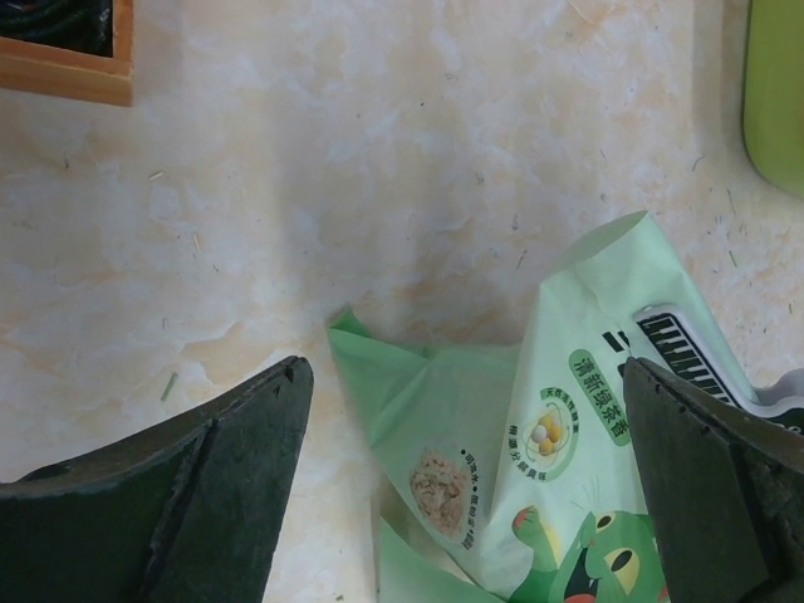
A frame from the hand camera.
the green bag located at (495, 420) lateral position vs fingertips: 13 mm to the right
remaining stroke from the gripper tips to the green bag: 33 mm
